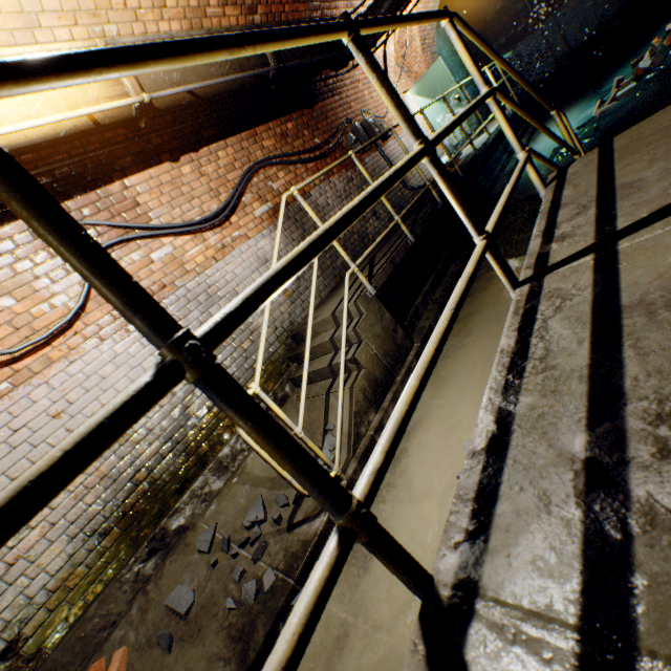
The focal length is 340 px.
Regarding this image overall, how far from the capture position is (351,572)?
7.06 feet

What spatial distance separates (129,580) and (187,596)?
0.59 metres

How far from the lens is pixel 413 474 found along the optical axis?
8.07 ft

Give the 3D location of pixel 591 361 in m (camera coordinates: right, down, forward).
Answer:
(0.70, 0.07, 0.92)

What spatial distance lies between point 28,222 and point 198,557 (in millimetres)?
3230

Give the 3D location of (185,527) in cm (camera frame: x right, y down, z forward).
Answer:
(-140, 179, 313)

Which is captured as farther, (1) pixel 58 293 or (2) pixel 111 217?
(2) pixel 111 217

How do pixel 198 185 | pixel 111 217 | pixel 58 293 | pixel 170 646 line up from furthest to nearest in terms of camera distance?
pixel 198 185
pixel 111 217
pixel 58 293
pixel 170 646

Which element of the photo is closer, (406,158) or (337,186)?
(406,158)

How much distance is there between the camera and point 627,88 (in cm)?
569

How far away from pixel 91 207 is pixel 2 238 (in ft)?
2.55

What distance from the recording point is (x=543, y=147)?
7637 millimetres

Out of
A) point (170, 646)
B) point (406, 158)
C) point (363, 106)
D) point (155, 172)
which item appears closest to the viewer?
point (406, 158)

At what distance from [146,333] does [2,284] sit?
339 cm

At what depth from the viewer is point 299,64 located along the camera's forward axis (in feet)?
14.3

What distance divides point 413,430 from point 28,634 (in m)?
3.24

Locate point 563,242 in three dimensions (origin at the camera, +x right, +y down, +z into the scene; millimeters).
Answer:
(1043, -425, 1535)

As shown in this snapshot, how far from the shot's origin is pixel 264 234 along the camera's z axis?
15.4 feet

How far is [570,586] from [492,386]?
60cm

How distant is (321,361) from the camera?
3850 millimetres

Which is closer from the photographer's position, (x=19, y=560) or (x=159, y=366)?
(x=159, y=366)

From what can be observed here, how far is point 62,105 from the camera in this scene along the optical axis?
8.35 ft

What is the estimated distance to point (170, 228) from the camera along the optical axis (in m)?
3.85
